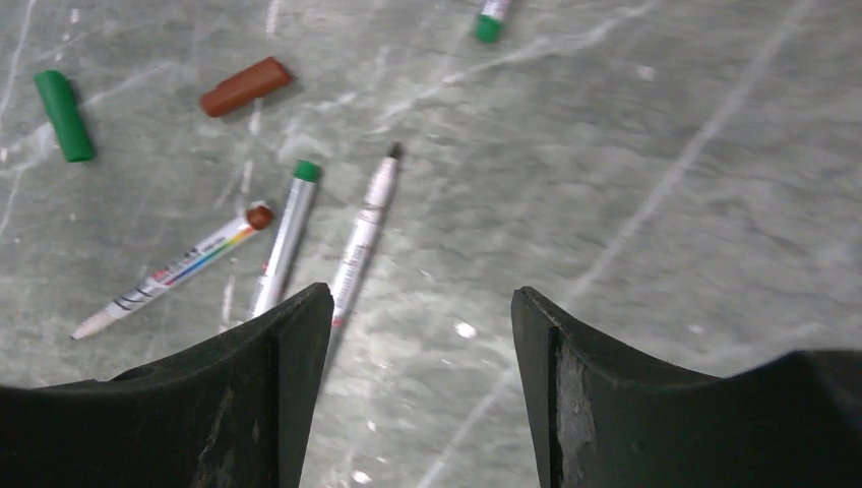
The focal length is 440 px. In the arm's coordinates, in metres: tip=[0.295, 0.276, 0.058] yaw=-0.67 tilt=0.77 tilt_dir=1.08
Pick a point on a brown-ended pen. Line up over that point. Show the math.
Brown-ended pen: pixel (173, 272)
Spot straight below the gripper: (446, 271)
Error right in the picture: about -0.131 m
Error up in the picture: about -0.003 m
Picture right, in the arm's axes = (cos(yaw), sin(yaw)) = (cos(-0.67), sin(-0.67)) = (0.784, -0.621)
Picture up, in the arm's axes = (-sin(yaw), cos(yaw)) = (0.621, 0.784)
Move = error right * picture right + error up * picture up = -0.131 * (0.784, -0.621) + (-0.003) * (0.621, 0.784) = (-0.105, 0.079) m
Target = tip + move = (0.295, 0.276) + (-0.105, 0.079) = (0.190, 0.355) m
Length of the move = sqrt((-0.105)^2 + 0.079^2) = 0.131 m
Lined up before the move (within 0.02 m)? 0.131 >= 0.02, so no
